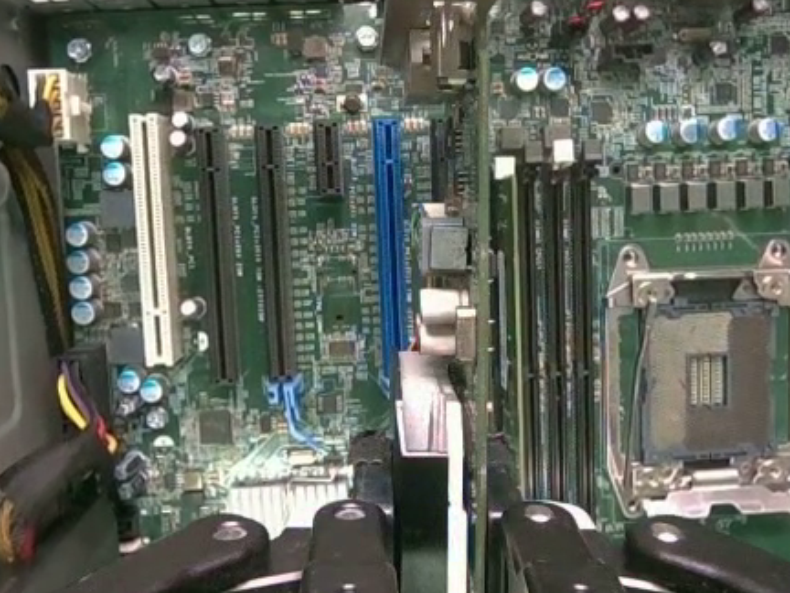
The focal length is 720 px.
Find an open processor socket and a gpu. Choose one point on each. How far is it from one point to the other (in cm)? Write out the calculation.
Open processor socket: at (712, 379), depth ~ 26.8 cm
Gpu: at (428, 469), depth ~ 12.1 cm
Gap across the image ~ 11.5 cm
Depth gap = 26.8 - 12.1 = 14.7 cm
Distance = sqrt(gap across the image**2 + depth gap**2) = sqrt(11.5**2 + 14.7**2) = 18.7 cm
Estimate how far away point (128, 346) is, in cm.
25.4
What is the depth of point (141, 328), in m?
0.255
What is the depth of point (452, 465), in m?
0.121
